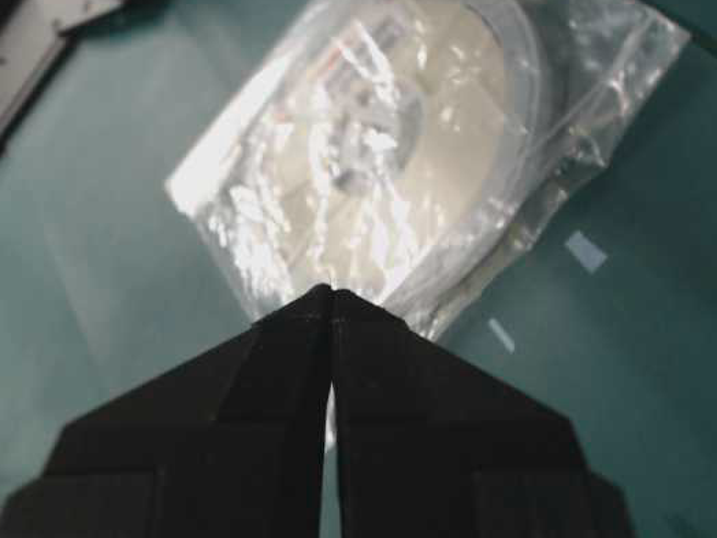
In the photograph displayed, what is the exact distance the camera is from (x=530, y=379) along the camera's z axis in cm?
33.7

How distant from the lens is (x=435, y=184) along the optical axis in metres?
0.385

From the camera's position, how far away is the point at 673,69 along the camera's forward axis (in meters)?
0.335

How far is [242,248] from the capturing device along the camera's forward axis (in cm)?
46.0

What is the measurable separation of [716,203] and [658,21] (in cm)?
7.9

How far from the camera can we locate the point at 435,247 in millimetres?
375

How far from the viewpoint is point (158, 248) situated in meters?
0.512

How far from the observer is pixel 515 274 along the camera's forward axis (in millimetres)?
354

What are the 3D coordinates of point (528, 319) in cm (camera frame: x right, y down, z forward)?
(6.6, 2.0, 34.4)

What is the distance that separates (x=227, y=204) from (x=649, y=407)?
25.6 cm

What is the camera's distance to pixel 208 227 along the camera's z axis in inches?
19.09

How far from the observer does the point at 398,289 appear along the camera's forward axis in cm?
38.2

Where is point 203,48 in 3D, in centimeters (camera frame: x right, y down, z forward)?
(-9.4, -13.4, 54.1)

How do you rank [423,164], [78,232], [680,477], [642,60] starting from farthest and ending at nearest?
1. [78,232]
2. [423,164]
3. [642,60]
4. [680,477]

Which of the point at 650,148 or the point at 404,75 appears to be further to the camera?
the point at 404,75

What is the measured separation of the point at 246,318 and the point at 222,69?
0.533 ft

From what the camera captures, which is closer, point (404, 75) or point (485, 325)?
point (485, 325)

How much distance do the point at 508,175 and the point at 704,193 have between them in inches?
3.07

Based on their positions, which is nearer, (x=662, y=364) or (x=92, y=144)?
(x=662, y=364)

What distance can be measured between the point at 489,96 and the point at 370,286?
96 mm

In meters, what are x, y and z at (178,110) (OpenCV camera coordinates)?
(-0.109, -0.096, 0.539)

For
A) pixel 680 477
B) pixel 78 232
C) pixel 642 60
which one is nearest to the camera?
pixel 680 477

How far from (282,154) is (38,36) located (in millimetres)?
341
